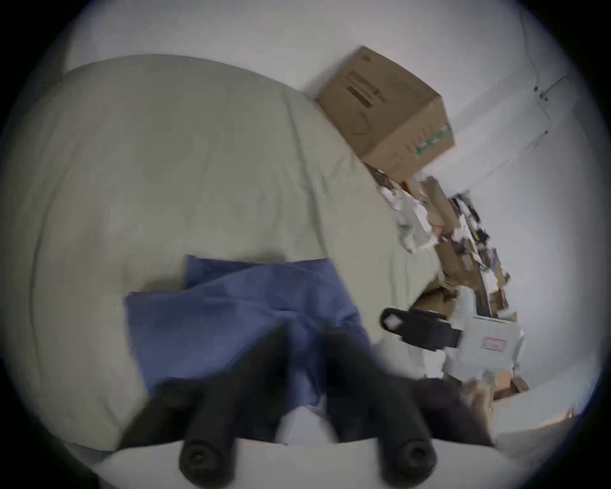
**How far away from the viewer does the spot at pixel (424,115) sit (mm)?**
505

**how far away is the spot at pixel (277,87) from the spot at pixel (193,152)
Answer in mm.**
804

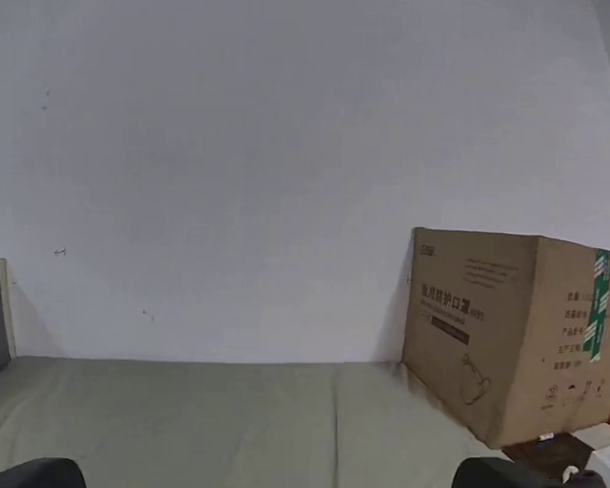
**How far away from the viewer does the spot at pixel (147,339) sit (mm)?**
1075

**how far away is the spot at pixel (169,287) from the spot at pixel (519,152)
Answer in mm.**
1434

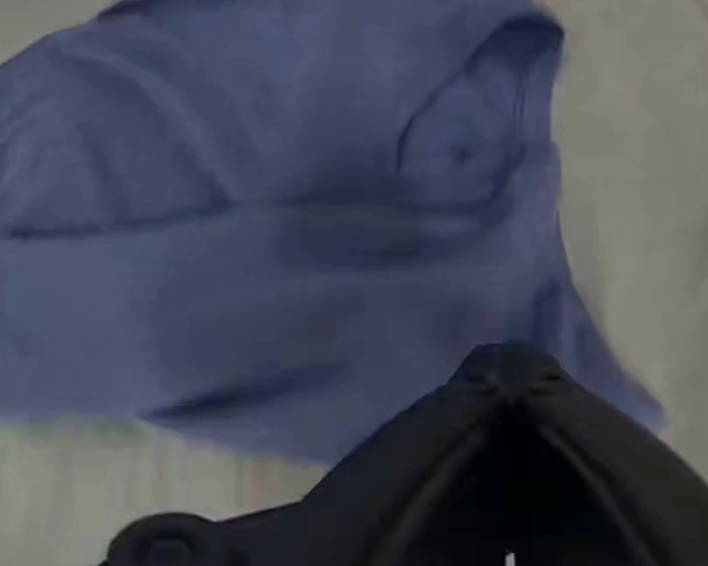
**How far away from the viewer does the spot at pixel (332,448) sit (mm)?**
180

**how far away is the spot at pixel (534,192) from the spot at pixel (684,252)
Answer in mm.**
66

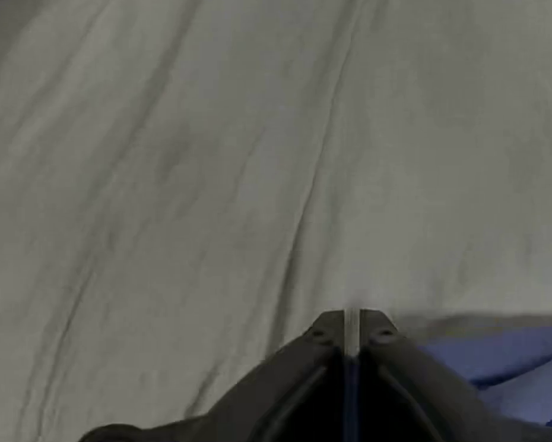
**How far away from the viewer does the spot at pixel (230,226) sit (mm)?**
172

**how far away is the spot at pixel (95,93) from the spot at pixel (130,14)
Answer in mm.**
91

